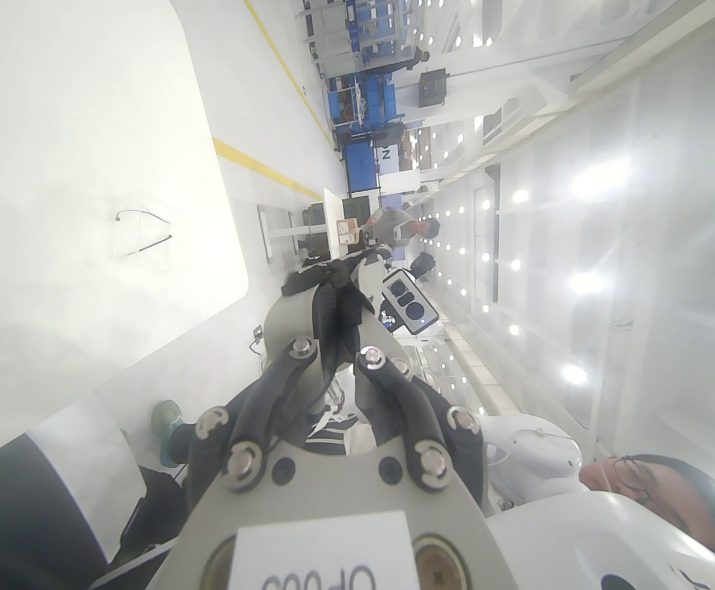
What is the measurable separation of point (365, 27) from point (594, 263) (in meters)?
5.407

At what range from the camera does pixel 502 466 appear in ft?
1.345

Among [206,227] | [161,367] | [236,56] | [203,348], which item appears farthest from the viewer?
[236,56]

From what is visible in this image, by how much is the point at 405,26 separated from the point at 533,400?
7.236 meters

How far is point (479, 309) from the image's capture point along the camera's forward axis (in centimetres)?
620.8

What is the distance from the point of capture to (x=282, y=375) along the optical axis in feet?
0.280

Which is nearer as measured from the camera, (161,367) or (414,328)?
(414,328)

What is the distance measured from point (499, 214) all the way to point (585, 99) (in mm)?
2109

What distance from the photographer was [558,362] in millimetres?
4374

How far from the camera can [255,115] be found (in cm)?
224.0

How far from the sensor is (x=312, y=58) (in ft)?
14.340

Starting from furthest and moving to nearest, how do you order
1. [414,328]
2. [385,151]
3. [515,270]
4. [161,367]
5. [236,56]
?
[385,151]
[515,270]
[236,56]
[161,367]
[414,328]

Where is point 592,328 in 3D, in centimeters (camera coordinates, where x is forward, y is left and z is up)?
(384.0, -384.1, -54.8)

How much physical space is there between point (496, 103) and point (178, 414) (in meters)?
6.652

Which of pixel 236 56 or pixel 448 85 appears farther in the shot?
pixel 448 85

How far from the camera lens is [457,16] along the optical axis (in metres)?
4.587

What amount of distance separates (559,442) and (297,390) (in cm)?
51.6

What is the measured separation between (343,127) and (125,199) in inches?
246.49

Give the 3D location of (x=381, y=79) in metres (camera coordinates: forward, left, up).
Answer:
(4.885, -0.743, 4.199)

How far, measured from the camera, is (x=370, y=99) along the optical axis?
506.0 cm

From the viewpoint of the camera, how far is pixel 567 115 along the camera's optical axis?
414.0 centimetres

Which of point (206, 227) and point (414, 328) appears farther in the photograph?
point (206, 227)

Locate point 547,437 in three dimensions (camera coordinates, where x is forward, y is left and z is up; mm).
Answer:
(406, -332, -235)
